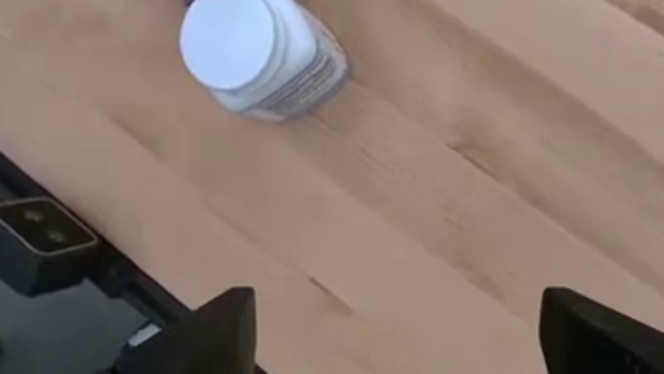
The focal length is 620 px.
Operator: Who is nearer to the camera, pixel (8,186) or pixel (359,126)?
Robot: pixel (359,126)
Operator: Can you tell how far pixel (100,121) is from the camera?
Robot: 35.2 cm
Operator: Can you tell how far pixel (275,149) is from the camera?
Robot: 32.2 cm
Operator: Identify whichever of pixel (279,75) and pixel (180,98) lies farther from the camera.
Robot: pixel (180,98)
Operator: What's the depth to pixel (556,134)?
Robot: 28.2 cm
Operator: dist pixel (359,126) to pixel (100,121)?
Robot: 15.0 cm
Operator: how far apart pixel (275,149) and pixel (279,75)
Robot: 8.0 cm
